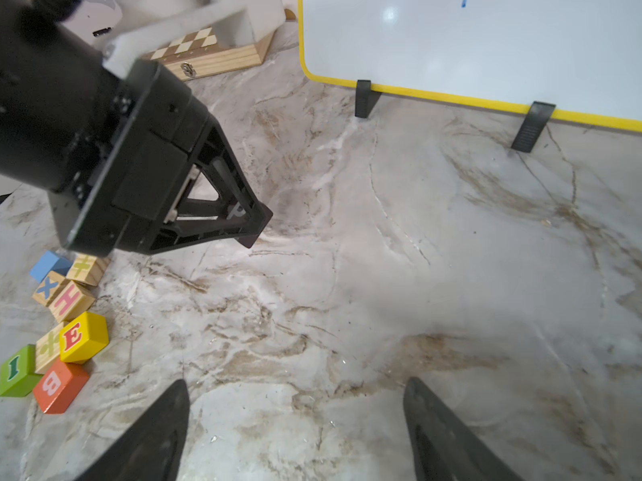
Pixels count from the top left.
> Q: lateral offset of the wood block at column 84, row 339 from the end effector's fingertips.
176 mm left
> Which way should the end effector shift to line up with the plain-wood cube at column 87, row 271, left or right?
left
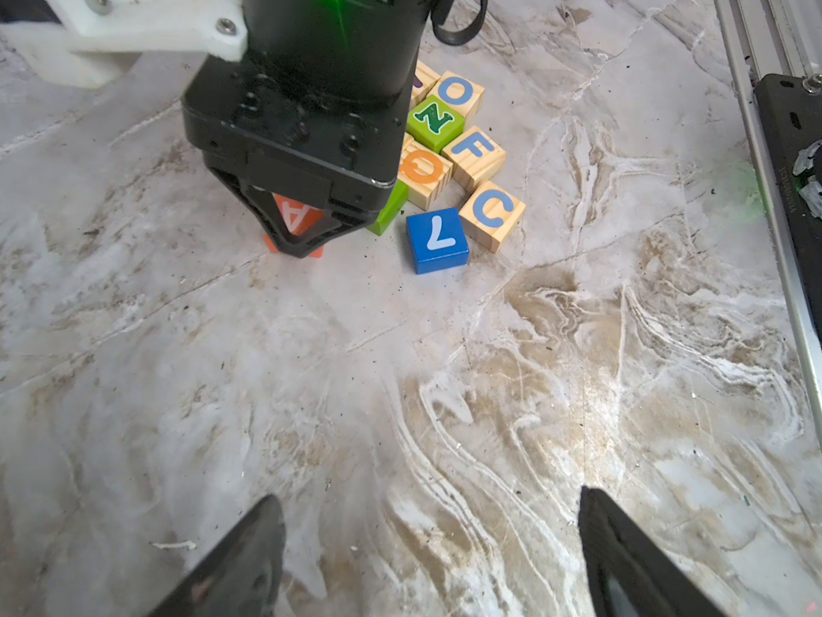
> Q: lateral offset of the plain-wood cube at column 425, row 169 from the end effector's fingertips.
6 mm left
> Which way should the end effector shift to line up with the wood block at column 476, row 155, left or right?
right
